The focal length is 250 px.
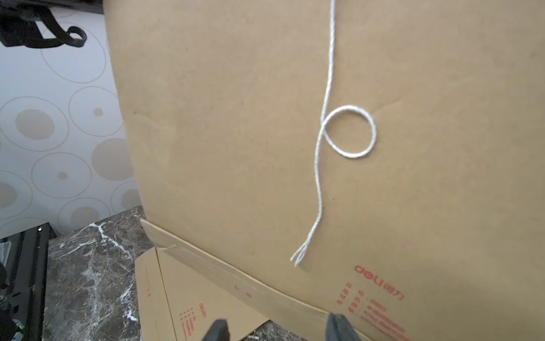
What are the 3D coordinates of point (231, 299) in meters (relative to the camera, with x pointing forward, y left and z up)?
(0.380, 0.064, -0.189)

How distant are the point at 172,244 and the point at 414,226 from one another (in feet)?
0.57

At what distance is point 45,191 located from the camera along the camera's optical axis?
1.872 ft

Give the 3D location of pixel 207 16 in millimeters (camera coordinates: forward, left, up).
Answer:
(112, 28, 61)

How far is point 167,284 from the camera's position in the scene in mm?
415

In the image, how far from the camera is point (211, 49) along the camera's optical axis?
0.12 meters

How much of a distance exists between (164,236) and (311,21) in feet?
0.58

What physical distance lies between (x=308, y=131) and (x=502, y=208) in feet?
0.24

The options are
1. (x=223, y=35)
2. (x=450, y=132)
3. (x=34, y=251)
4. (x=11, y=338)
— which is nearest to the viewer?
(x=450, y=132)

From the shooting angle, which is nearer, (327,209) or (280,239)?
(327,209)

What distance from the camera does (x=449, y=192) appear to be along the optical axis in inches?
3.56

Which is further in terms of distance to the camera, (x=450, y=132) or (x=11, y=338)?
(x=11, y=338)

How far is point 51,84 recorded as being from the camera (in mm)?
528

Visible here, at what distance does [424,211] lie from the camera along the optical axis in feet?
0.32

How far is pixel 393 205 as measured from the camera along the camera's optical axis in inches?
4.01

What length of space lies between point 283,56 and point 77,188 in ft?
2.27

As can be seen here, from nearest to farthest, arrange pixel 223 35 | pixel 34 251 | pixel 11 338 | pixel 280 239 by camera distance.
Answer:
1. pixel 223 35
2. pixel 280 239
3. pixel 11 338
4. pixel 34 251

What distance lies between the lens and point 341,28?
0.297 feet

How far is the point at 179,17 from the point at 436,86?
109 millimetres

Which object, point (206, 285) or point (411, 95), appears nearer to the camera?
point (411, 95)

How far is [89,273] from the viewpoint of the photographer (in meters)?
0.45

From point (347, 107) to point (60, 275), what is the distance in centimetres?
58.4

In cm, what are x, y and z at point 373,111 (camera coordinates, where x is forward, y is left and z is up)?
(9.4, -3.8, 2.0)
